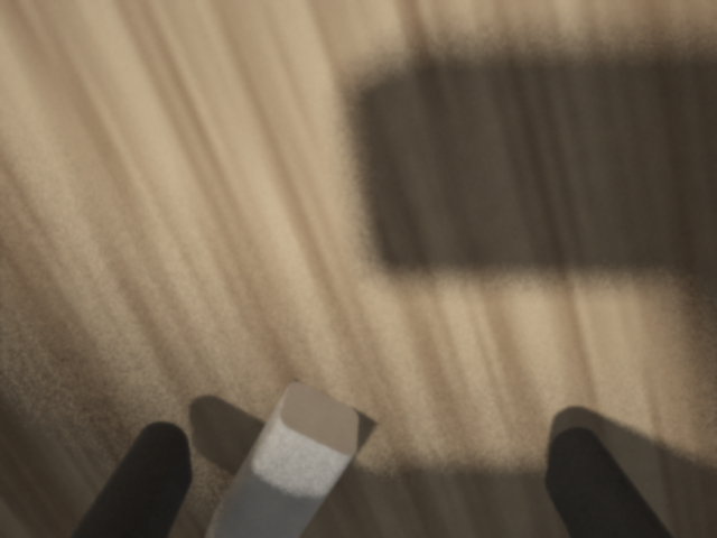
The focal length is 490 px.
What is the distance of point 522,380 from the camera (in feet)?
0.312

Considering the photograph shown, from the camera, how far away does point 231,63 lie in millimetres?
78

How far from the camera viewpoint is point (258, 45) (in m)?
0.077

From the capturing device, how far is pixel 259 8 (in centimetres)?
7.5

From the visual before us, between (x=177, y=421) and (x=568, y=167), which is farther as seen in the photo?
(x=177, y=421)

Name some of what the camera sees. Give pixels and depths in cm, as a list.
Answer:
- plug (288, 467): 8.6 cm

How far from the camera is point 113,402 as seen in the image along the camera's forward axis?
101 millimetres

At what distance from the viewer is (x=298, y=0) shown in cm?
7.5

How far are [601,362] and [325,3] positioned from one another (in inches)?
3.16

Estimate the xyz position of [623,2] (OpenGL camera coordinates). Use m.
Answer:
(0.040, 0.040, -0.073)

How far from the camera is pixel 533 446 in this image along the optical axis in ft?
0.328

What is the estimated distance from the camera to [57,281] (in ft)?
0.302

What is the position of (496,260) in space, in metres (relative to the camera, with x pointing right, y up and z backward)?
(0.025, 0.002, -0.087)

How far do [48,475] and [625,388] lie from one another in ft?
0.406

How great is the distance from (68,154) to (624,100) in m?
0.093

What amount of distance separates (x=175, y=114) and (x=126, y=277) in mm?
32

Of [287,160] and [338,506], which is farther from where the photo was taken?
[338,506]
